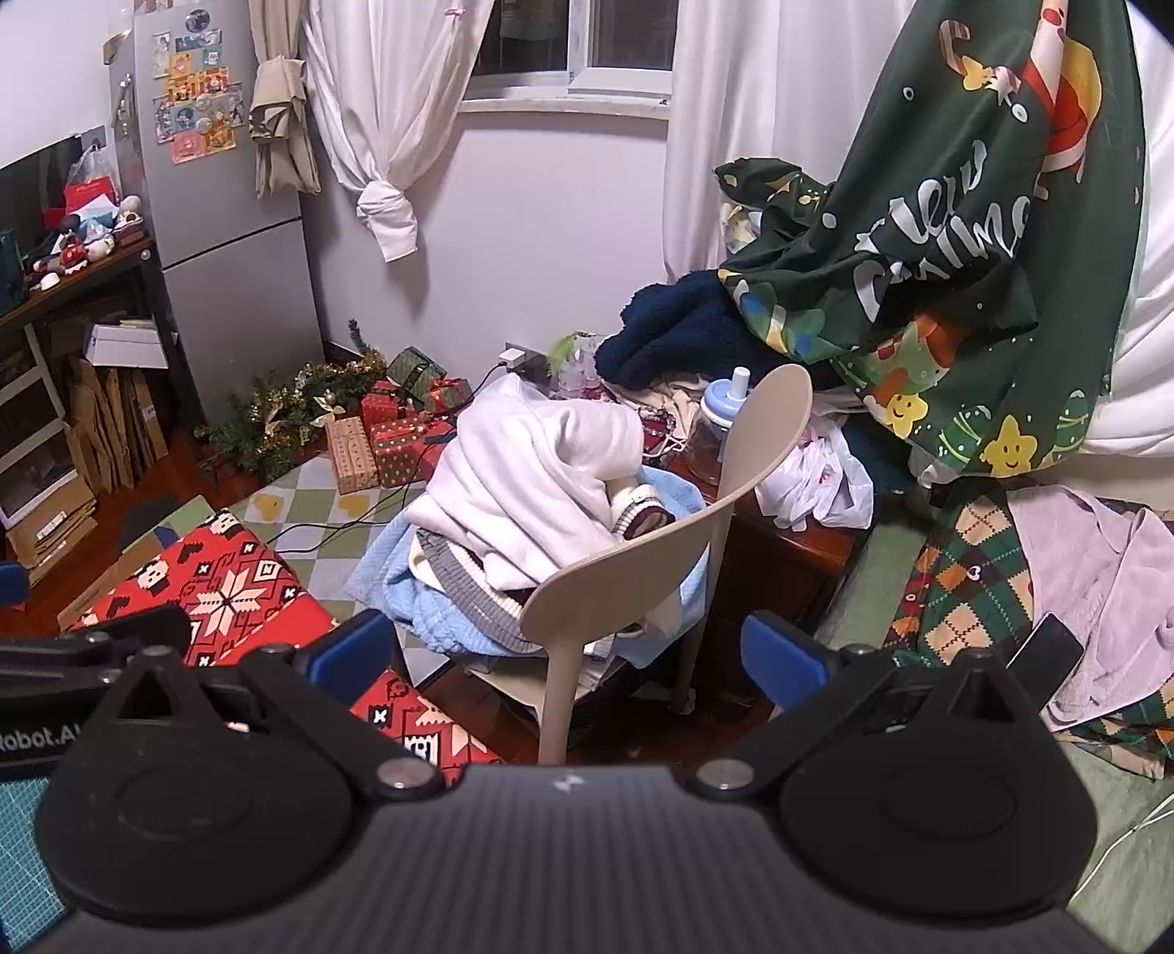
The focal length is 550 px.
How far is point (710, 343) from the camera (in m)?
0.66
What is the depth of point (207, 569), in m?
0.54
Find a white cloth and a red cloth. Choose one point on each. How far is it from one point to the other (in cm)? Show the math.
White cloth: pixel (515, 492), depth: about 43.9 cm
Red cloth: pixel (393, 707), depth: about 43.8 cm
Gap across the image: about 22.1 cm
Depth gap = 43.9 - 43.8 = 0.1 cm
Straight-line distance = sqrt(gap across the image^2 + depth gap^2) = sqrt(22.1^2 + 0.1^2) = 22.1 cm
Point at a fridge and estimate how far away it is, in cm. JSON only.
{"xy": [234, 263], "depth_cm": 124.9}
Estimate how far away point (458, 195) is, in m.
1.09
